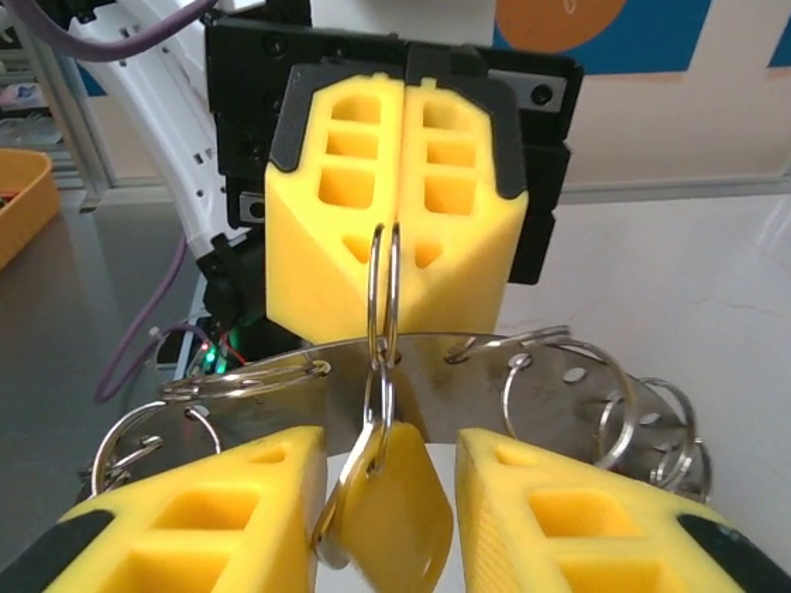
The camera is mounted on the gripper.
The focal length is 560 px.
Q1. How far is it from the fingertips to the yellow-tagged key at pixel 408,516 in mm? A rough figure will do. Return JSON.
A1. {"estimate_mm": 13}

